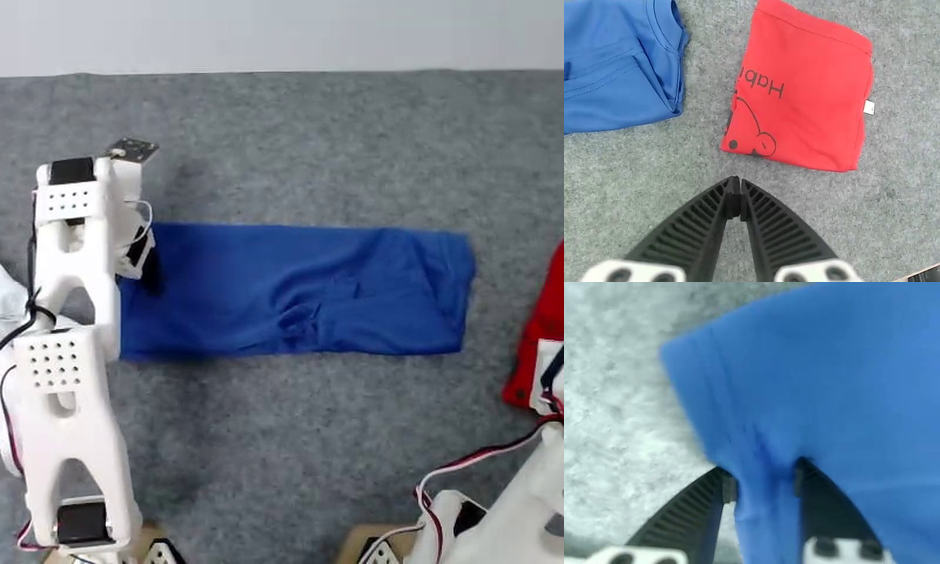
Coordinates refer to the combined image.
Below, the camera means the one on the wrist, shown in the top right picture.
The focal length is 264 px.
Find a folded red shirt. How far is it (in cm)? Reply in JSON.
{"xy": [802, 88], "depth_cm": 29.5}
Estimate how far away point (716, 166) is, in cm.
28.6
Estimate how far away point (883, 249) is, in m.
0.321
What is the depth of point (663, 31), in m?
0.256
